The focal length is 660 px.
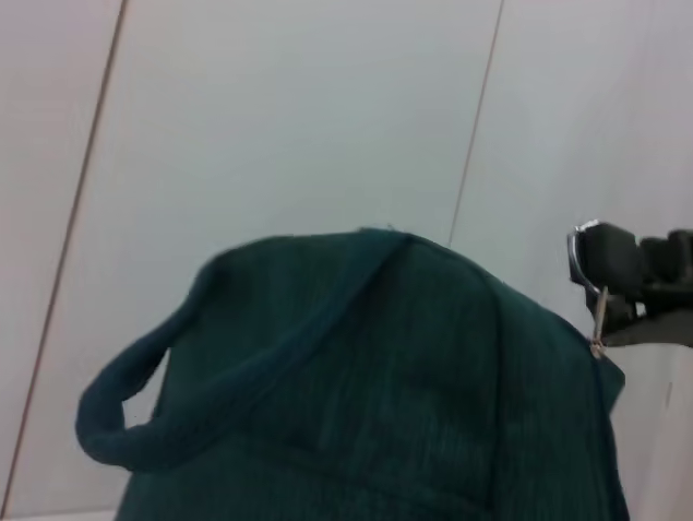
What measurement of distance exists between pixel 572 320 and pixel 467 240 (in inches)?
10.23

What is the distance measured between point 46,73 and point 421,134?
322 millimetres

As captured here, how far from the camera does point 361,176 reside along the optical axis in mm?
553

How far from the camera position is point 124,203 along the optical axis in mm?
417

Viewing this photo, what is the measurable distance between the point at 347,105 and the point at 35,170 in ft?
0.796

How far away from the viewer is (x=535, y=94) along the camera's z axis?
703 mm

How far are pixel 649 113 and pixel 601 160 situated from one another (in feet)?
0.421

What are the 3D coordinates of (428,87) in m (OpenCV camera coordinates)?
(0.072, -0.152, 0.588)

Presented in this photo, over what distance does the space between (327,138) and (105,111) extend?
178 millimetres

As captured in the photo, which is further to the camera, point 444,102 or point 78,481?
point 444,102

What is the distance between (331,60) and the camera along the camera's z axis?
1.666ft

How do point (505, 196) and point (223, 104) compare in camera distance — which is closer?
point (223, 104)

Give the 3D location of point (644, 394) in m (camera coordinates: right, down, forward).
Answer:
(0.468, 0.211, 1.059)

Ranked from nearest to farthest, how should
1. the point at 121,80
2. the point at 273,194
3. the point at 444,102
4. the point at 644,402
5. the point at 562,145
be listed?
1. the point at 121,80
2. the point at 273,194
3. the point at 444,102
4. the point at 562,145
5. the point at 644,402

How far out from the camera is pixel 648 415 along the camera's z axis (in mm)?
1082

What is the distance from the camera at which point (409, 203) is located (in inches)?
23.66

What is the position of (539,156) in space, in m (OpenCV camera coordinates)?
(0.211, -0.113, 0.732)

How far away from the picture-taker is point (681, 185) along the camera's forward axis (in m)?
1.009

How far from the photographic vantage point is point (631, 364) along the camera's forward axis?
1.008 metres

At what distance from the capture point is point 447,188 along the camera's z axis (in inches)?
24.95

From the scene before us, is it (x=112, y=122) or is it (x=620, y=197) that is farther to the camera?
(x=620, y=197)

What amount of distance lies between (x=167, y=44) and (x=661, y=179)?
2.553 feet

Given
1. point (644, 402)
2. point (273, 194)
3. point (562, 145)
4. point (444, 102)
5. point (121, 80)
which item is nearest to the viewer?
point (121, 80)
